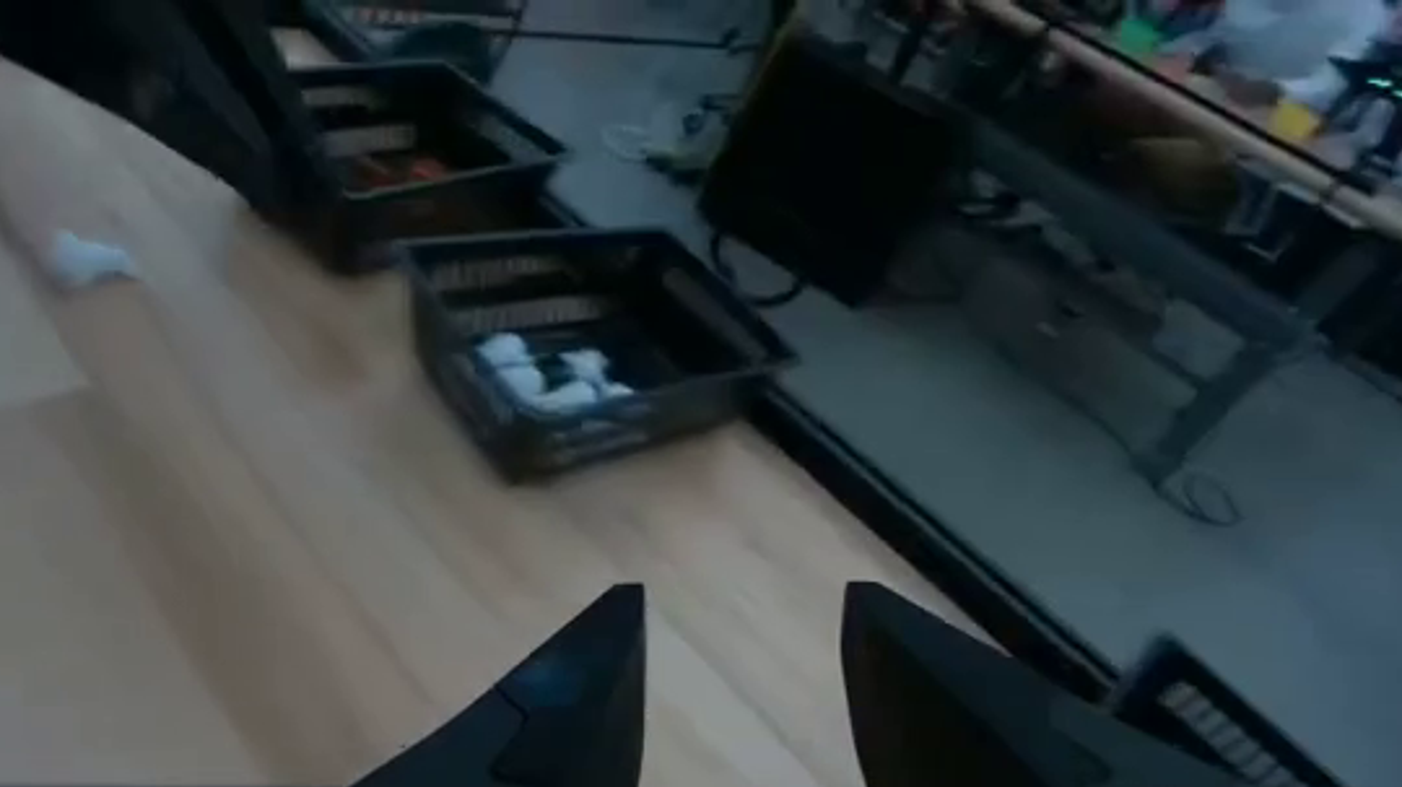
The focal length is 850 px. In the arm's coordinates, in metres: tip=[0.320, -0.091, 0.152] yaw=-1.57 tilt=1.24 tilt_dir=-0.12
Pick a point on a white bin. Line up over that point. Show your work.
White bin: at (580, 351)
Where the gripper would land: below the image
Gap right in the image ≈ -0.004 m
Gap up in the image ≈ 0.286 m
Image right, in the arm's axes = (cos(yaw), sin(yaw)) = (cos(-1.57), sin(-1.57)) = (0.001, -1.000)
Image up, in the arm's axes = (-sin(yaw), cos(yaw)) = (1.000, 0.001)
Move = gap right * image right + gap up * image up = -0.004 * (0.001, -1.000) + 0.286 * (1.000, 0.001) = (0.286, 0.004) m
Target = tip + move = (0.320, -0.091) + (0.286, 0.004) = (0.606, -0.087) m
Length of the move = sqrt(0.286^2 + 0.004^2) = 0.286 m
Already lined up (within 0.02 m)? 0.286 >= 0.02, so no
